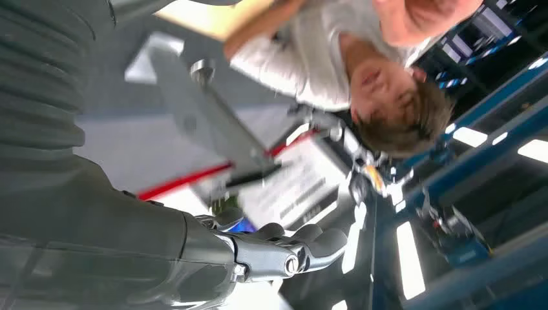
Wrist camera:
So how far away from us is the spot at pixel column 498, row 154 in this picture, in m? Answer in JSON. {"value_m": 3.05}
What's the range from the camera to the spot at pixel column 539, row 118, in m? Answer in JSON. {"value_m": 2.91}
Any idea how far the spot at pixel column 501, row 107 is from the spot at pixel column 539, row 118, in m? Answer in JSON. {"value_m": 0.55}
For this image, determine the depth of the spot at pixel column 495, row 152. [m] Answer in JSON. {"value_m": 3.04}
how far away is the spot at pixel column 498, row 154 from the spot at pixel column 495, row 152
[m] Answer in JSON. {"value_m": 0.05}
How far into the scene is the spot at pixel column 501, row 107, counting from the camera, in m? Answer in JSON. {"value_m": 3.42}
